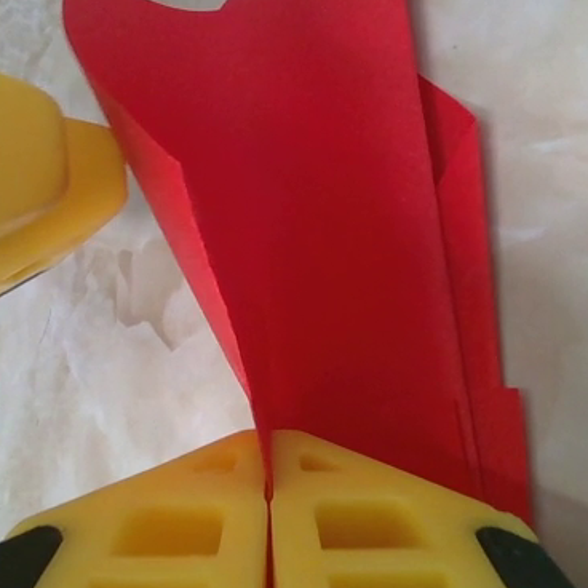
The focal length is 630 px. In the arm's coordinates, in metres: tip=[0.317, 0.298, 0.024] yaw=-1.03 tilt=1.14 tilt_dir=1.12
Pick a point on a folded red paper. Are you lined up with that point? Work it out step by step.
Folded red paper: pixel (318, 234)
Going straight down, the gripper lands at: (346, 462)
Error right in the image ≈ 0.003 m
Error up in the image ≈ 0.037 m
Image right, in the arm's axes = (cos(yaw), sin(yaw)) = (cos(-1.03), sin(-1.03)) = (0.515, -0.857)
Image up, in the arm's axes = (-sin(yaw), cos(yaw)) = (0.857, 0.515)
Move = error right × image right + error up × image up = 0.003 × (0.515, -0.857) + 0.037 × (0.857, 0.515) = (0.033, 0.016) m
Goal = tip + move = (0.317, 0.298) + (0.033, 0.016) = (0.350, 0.314) m
Distance to move = √(0.033² + 0.016²) = 0.037 m
Lined up (within 0.02 m)? 0.037 ≥ 0.02, so no
